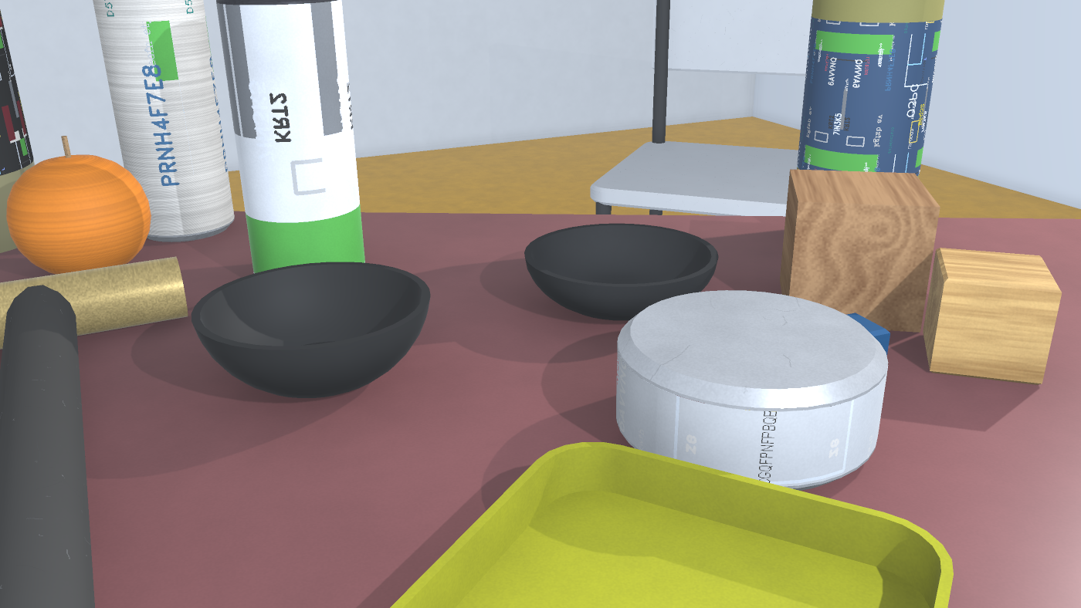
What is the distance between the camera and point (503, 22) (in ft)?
12.822

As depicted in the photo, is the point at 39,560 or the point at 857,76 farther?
the point at 857,76

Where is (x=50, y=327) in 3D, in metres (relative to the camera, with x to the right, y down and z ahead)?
(-0.179, 0.009, 0.335)

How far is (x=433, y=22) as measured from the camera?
3.790 metres

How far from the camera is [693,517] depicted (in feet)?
0.847

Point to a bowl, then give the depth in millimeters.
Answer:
(618, 265), 437 millimeters

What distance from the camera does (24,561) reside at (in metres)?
0.208

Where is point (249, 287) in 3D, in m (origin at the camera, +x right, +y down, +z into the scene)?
(-0.115, -0.007, 0.362)

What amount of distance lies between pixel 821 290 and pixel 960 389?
0.070 m

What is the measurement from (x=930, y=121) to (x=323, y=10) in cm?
360.0

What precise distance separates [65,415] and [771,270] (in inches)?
12.36

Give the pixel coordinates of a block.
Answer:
(990, 315)

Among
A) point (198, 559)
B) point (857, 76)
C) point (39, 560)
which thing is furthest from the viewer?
point (857, 76)

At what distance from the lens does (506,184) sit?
342.1cm

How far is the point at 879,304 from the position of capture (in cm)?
37.9

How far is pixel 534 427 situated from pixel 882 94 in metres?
0.245

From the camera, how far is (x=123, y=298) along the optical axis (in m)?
0.381

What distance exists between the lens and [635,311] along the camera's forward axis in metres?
0.375

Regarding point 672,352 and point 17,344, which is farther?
point 17,344
